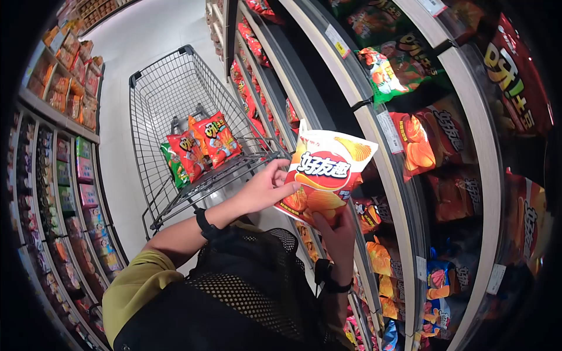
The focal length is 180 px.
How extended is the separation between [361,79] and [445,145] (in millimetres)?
250

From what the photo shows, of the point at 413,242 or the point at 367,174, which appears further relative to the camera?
the point at 367,174

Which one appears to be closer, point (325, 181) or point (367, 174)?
point (325, 181)

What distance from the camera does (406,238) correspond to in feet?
1.140

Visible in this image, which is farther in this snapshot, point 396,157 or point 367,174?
point 367,174

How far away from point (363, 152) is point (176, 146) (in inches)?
27.38

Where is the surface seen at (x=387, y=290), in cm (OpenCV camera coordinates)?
(44.9, 51.6, 55.4)

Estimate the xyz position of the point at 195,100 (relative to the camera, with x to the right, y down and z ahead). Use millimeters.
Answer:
(-507, -408, 901)

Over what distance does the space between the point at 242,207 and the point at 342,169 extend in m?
0.195

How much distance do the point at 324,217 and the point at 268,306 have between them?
0.672 feet

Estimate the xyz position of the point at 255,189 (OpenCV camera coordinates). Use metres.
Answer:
(-0.053, 0.037, 0.344)

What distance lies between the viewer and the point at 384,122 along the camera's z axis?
344 mm

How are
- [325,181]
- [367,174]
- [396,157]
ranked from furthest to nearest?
[367,174]
[396,157]
[325,181]

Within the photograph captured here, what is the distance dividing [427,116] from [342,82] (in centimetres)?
21.2

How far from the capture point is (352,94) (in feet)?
1.187

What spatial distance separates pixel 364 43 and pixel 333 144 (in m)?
0.321

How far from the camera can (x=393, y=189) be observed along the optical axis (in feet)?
1.158

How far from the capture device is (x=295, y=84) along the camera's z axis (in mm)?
609

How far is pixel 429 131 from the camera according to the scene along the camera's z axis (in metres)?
0.284

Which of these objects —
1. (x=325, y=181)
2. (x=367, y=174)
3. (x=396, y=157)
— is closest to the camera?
(x=325, y=181)

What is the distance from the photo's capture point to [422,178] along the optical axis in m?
0.381

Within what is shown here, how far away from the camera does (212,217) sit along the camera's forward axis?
0.314 m

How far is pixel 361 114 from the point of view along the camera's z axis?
0.363m
